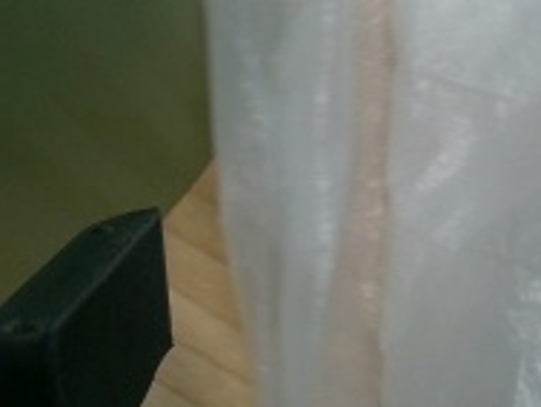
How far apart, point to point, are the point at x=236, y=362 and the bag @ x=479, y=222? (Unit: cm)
5.8 cm
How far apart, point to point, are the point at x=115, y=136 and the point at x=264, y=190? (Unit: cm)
3.2 cm
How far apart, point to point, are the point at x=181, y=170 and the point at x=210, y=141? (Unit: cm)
0.9 cm
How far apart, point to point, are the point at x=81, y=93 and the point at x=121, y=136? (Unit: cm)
1.5 cm
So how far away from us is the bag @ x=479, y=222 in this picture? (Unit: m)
0.112 m
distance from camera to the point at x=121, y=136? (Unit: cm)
13.0 cm
